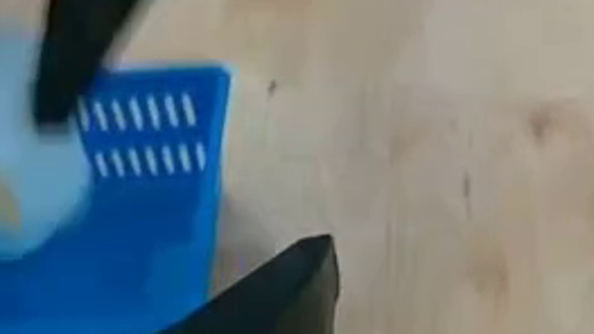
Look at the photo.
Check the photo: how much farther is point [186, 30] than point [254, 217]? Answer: It's 8.6cm farther away.
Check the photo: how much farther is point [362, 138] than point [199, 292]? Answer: It's 9.7cm farther away.
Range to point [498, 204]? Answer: 29.7cm or so.
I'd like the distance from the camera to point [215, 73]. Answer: Roughly 28.6cm.
